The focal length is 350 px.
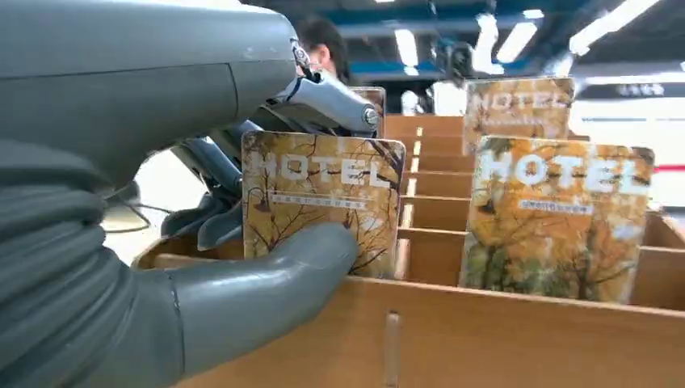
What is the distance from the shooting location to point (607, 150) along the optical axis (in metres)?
0.132

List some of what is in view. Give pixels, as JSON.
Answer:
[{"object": "hotel card", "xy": [321, 204]}]
